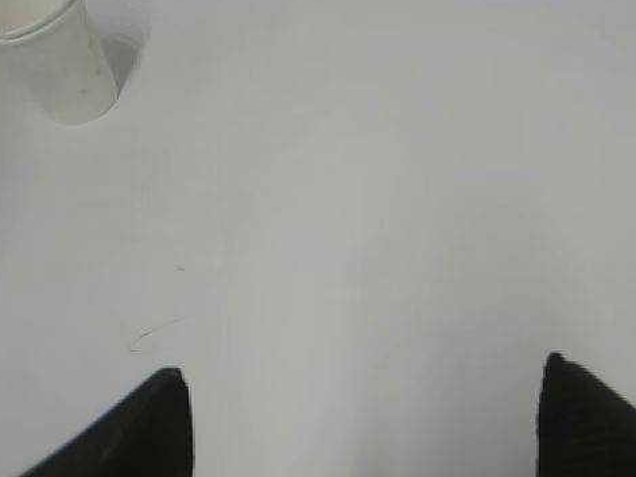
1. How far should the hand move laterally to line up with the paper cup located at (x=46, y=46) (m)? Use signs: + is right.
-0.193
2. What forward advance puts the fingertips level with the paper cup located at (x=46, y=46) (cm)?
34.5
